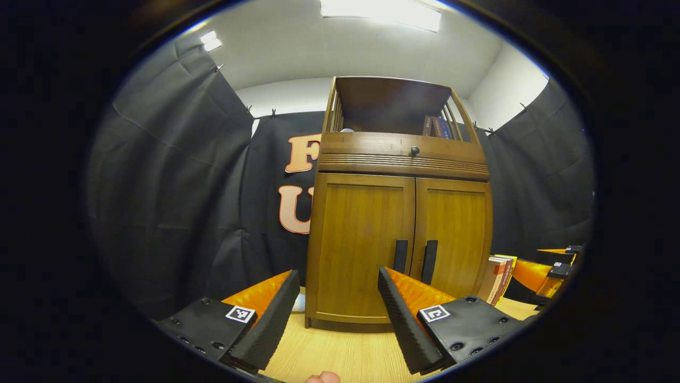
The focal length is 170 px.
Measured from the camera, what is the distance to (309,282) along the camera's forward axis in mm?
433

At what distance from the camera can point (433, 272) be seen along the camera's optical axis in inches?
15.88

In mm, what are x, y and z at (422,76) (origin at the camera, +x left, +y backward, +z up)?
(-1084, -1489, 1715)

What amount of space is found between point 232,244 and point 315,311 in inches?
26.92

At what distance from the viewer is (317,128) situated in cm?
107.1

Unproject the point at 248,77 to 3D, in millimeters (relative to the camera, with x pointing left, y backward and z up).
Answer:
(1293, -1632, 1893)

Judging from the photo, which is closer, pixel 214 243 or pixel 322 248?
pixel 322 248

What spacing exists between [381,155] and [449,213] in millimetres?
288

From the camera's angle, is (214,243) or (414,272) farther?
(214,243)

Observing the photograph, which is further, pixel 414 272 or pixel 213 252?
pixel 213 252

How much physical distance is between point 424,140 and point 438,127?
0.34m

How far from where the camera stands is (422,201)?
0.45m

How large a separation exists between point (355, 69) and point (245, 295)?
2.46 m

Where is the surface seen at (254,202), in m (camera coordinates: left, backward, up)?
(0.541, -0.999, -0.066)

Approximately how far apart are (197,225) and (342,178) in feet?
2.43

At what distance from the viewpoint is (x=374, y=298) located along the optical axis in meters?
0.41

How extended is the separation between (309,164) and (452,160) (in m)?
0.79

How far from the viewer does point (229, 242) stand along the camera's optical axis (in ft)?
2.64

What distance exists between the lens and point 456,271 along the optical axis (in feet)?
1.22

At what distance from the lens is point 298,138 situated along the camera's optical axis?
3.520 feet

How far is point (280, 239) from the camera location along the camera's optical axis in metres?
0.99
